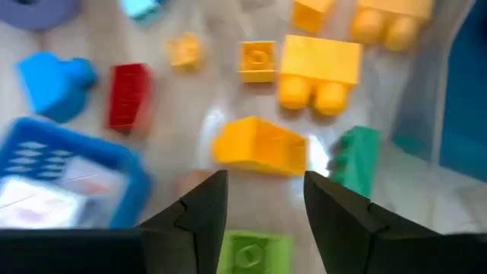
**Pushed sideways the long way to the frame's border, which border does the small green brick @ [355, 159] hit, right or left?**
left

**If the small green brick @ [355, 159] is tapped gently on its right side as the camera sees it, so it shifts a bit, are the yellow brick @ [257, 69] and the small green brick @ [355, 159] further apart or closer together afterwards?**
closer together

